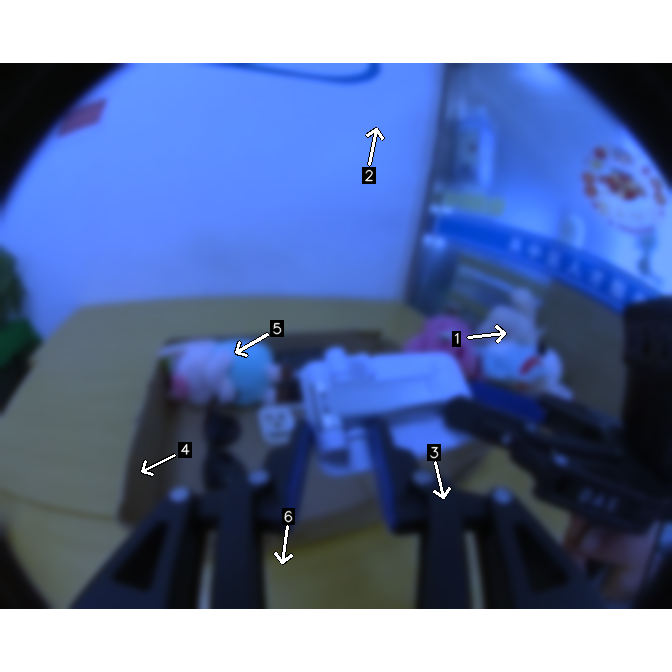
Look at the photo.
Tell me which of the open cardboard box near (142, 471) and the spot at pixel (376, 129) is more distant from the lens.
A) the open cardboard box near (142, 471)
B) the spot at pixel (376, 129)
B
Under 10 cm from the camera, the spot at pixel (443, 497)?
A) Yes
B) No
A
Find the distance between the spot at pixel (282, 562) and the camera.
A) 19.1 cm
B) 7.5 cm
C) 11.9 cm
A
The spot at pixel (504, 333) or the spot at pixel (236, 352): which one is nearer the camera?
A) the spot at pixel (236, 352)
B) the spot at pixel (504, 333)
A
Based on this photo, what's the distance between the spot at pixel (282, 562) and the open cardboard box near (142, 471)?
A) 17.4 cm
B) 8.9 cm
A
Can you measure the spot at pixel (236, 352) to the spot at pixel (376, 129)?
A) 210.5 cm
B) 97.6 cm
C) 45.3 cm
B
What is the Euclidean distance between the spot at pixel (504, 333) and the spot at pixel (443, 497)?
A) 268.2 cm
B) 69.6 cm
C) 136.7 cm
B
